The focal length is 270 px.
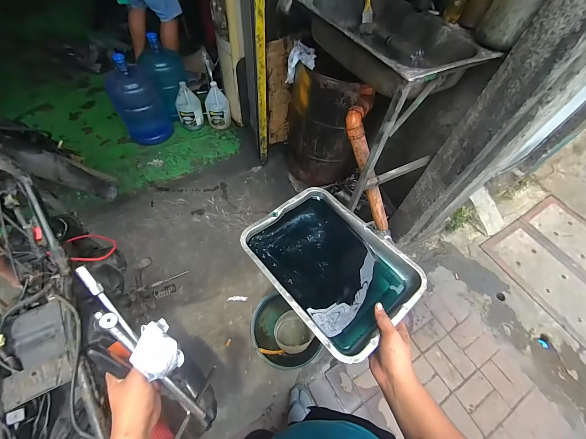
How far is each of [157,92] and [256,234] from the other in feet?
4.85

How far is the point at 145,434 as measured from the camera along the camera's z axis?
0.38 m

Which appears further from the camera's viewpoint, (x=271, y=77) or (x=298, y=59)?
(x=271, y=77)

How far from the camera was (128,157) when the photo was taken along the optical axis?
1625 mm

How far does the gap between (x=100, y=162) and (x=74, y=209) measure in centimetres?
30.0

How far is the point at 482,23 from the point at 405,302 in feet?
3.05

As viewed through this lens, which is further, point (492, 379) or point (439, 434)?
point (492, 379)

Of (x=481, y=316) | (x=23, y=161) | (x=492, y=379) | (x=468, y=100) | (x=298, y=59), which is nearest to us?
(x=23, y=161)

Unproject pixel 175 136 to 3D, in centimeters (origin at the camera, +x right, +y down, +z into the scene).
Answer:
(-77.9, -55.1, 176.3)

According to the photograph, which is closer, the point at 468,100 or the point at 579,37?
the point at 579,37

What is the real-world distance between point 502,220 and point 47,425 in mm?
2501

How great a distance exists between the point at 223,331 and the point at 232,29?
61.59 inches

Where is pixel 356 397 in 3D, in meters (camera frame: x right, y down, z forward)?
(0.312, 0.870, 1.298)

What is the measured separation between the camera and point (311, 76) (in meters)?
1.20

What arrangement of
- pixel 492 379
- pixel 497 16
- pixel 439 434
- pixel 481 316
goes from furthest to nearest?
pixel 481 316 → pixel 492 379 → pixel 497 16 → pixel 439 434

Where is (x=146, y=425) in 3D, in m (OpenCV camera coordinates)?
(-0.210, 0.296, 0.383)

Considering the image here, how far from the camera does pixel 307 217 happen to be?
66.3 cm

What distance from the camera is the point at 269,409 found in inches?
48.95

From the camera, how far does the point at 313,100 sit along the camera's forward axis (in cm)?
126.2

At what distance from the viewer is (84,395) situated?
0.60m

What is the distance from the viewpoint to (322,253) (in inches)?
24.19

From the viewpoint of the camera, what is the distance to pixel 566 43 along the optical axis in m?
0.66

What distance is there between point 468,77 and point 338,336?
1.12 metres
